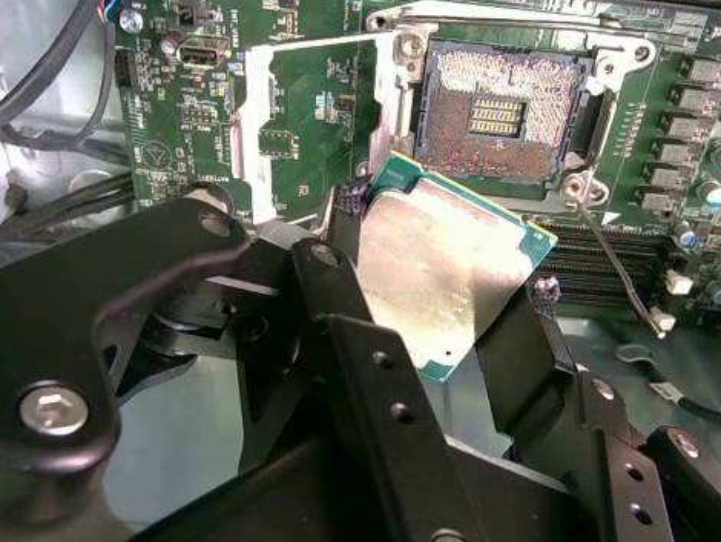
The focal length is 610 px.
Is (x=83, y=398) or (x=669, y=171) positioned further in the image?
(x=669, y=171)

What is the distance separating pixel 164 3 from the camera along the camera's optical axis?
8.52 inches

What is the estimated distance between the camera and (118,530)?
6.4 centimetres

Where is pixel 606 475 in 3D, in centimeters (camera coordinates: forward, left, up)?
(9.0, -3.8, -3.1)

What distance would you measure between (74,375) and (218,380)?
165 millimetres

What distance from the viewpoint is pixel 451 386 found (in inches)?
9.35

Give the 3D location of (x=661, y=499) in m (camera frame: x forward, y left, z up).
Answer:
(0.090, -0.046, -0.035)

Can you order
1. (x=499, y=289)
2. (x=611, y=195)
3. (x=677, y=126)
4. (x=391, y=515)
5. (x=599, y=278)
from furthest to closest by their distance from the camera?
(x=599, y=278), (x=611, y=195), (x=677, y=126), (x=499, y=289), (x=391, y=515)

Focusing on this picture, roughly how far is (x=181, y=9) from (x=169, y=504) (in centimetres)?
16.4

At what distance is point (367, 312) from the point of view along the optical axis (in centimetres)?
10.6

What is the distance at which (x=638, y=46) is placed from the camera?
21.1cm

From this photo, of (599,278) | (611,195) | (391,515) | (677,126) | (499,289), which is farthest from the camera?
(599,278)

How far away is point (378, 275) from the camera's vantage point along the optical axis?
149 millimetres

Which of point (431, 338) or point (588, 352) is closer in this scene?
point (431, 338)

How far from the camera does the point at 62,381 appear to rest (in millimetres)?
68

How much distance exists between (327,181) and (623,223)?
0.125 metres

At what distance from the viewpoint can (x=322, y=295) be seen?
105 mm

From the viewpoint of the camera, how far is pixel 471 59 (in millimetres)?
216

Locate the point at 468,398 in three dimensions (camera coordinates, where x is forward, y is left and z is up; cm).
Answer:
(23.3, -4.2, -5.0)

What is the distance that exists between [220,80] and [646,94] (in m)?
0.158

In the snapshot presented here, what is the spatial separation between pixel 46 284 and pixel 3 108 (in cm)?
11.9

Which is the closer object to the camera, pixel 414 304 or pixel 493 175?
pixel 414 304

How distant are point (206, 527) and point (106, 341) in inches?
1.30
